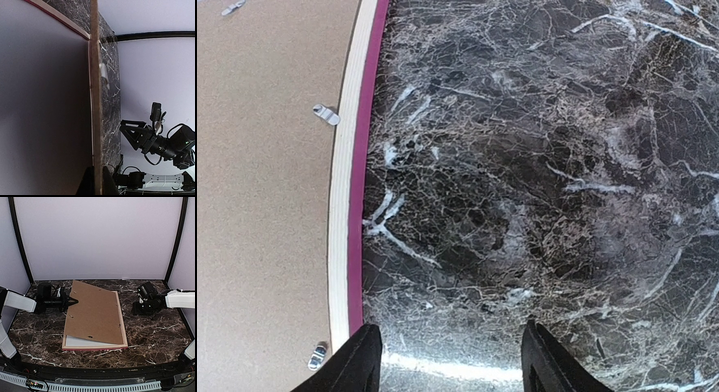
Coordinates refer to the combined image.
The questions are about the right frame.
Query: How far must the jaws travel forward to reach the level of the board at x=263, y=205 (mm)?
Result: Still 101 mm.
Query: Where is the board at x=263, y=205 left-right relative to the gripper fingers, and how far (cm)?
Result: Best guess: 14.7 cm to the left.
